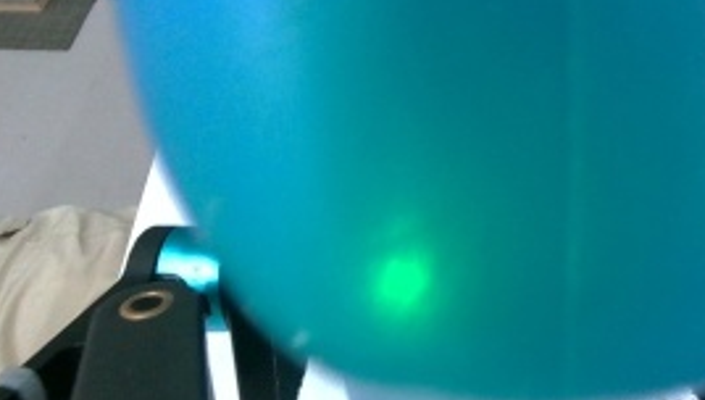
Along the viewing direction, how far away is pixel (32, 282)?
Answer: 39.3 centimetres
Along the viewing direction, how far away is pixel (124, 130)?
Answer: 123.5 centimetres
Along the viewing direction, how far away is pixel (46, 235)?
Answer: 42.0 centimetres
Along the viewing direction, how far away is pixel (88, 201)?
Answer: 114.6 centimetres
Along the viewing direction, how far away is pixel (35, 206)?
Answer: 115.7 centimetres
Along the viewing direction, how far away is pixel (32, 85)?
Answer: 133.4 centimetres
